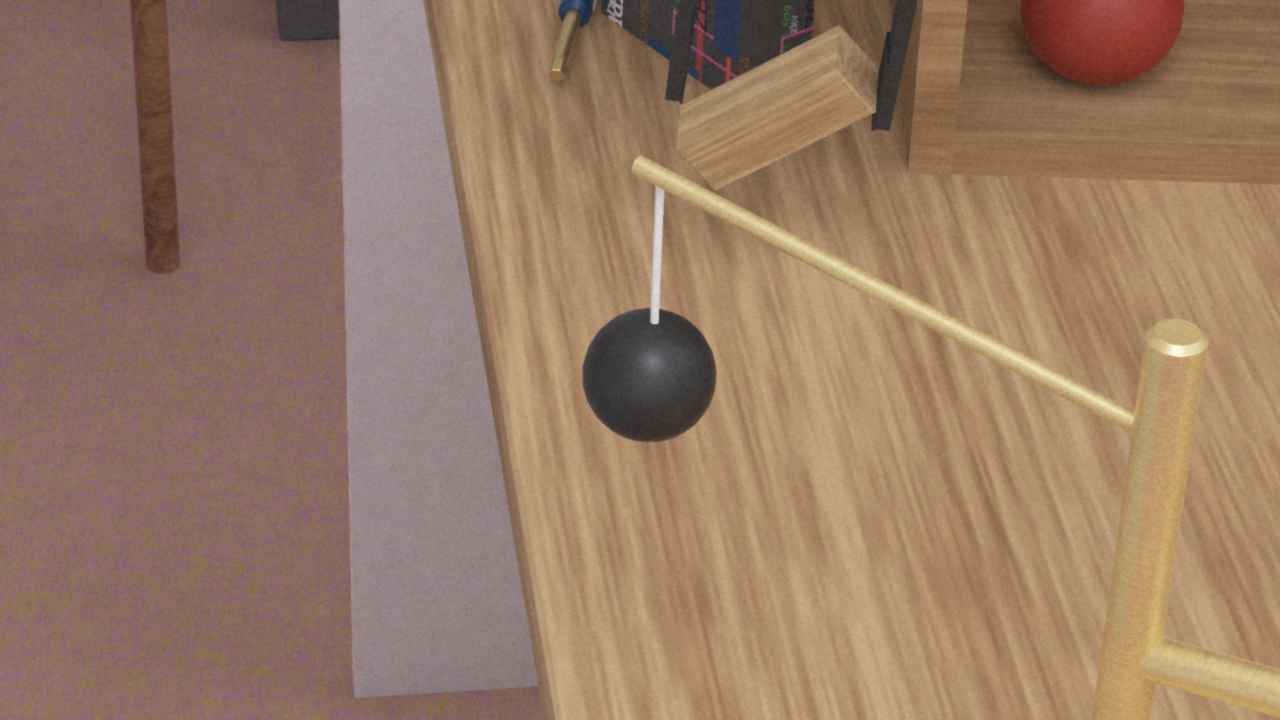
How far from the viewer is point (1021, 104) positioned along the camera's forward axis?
142.7cm

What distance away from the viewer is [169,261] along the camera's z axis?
2.866m

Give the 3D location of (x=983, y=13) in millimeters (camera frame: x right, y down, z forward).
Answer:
(145, -147, 1487)

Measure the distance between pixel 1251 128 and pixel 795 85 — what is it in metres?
0.238

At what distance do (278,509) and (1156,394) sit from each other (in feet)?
5.726

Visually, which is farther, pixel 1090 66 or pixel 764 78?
pixel 1090 66

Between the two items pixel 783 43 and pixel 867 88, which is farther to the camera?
pixel 783 43

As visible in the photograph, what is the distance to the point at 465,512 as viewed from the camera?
2.369 metres

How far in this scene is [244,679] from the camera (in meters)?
2.463

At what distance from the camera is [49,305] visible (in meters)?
2.828

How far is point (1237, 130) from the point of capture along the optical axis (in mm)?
1416

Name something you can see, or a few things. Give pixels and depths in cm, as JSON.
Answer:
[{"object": "block", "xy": [777, 108], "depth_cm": 127.9}]

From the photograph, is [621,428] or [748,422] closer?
[621,428]

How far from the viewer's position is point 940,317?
0.965 meters

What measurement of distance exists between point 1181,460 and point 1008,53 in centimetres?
54.3

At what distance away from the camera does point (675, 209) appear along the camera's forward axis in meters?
1.387

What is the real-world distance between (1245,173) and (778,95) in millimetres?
237

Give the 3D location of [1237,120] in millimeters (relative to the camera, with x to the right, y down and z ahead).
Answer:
(242, -97, 1422)
